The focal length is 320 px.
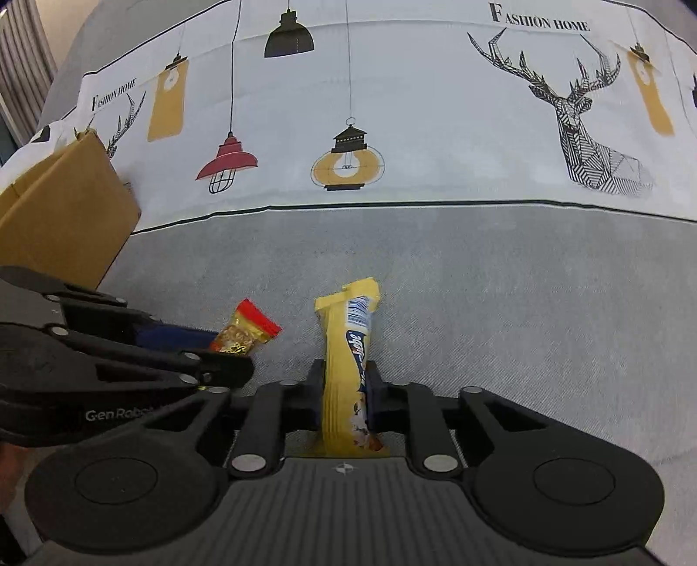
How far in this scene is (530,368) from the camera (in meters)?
0.15

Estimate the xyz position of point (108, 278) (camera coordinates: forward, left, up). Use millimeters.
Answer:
(273, 246, 14)

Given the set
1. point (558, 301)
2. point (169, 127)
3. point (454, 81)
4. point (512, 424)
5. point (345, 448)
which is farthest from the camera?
point (169, 127)

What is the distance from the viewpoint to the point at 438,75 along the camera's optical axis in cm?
26.5

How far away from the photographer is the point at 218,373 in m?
0.16

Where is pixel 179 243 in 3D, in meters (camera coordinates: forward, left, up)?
(0.278, 0.157, 0.046)

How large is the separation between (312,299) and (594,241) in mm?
212

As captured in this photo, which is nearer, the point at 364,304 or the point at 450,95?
the point at 364,304

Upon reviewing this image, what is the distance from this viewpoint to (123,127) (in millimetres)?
348

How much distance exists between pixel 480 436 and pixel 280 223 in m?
0.23

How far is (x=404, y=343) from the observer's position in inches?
6.89

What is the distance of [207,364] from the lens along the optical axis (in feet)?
0.49

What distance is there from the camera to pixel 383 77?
0.905 feet

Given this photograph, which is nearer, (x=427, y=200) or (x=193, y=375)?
(x=193, y=375)

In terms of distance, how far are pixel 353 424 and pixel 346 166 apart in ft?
0.76

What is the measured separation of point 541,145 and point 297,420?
0.30 m

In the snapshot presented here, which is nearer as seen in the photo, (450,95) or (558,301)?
(558,301)

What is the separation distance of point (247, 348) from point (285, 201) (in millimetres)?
145

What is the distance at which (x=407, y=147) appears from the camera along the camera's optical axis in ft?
0.88

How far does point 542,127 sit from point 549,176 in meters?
0.06

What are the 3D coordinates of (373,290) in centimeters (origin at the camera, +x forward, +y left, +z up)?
(18.8, -1.6, 0.1)

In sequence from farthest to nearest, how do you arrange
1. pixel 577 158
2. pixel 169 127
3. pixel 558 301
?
pixel 169 127 > pixel 577 158 > pixel 558 301

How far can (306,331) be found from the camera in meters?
0.19
